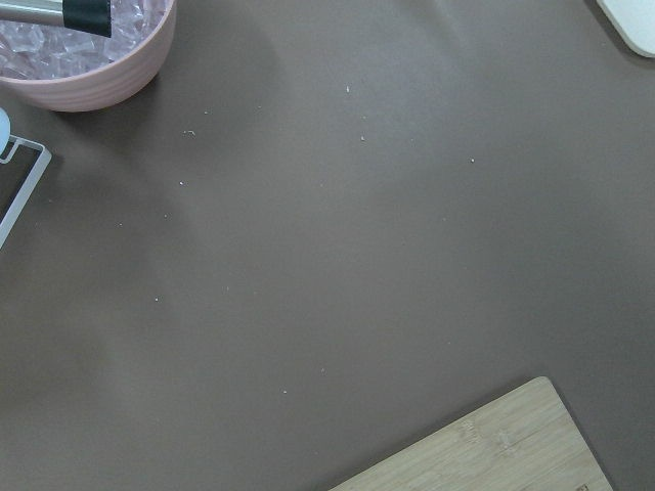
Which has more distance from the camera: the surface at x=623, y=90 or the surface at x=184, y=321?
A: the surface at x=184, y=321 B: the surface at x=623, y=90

B

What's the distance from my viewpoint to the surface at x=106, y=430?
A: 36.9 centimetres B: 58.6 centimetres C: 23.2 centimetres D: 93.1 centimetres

A

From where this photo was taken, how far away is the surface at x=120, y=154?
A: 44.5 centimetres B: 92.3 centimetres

A

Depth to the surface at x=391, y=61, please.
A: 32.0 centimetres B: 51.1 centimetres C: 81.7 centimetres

B

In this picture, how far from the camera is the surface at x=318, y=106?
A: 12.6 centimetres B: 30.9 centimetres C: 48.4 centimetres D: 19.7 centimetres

C

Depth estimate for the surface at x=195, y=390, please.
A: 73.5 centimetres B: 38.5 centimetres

B

